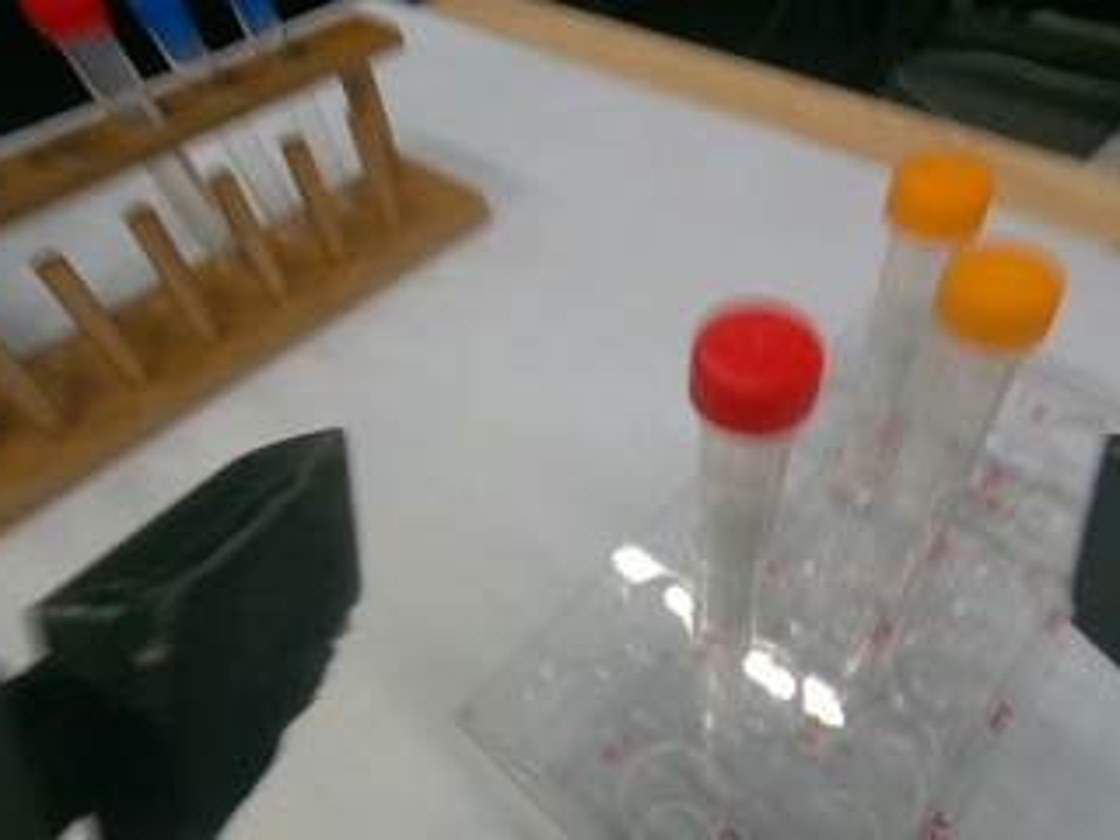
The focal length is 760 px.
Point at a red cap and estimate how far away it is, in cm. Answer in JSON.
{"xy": [757, 348], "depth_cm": 11.7}
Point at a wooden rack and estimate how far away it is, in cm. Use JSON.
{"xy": [1, 446], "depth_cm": 26.7}
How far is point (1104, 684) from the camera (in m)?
0.21
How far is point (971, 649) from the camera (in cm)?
14.4
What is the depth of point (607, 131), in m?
0.42
